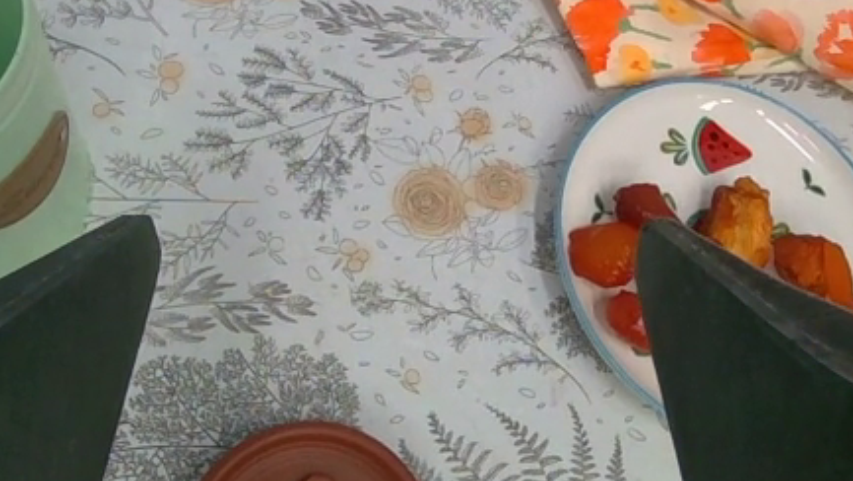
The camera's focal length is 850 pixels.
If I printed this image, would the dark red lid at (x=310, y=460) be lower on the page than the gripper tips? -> yes
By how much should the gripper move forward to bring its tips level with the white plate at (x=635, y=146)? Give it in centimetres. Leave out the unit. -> 22.2
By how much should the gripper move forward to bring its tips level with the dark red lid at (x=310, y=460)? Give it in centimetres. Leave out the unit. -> 4.6
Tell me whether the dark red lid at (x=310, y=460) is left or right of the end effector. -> left
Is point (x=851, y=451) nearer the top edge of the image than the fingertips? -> no
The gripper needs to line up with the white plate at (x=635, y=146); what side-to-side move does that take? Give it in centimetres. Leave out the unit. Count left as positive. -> -13.1
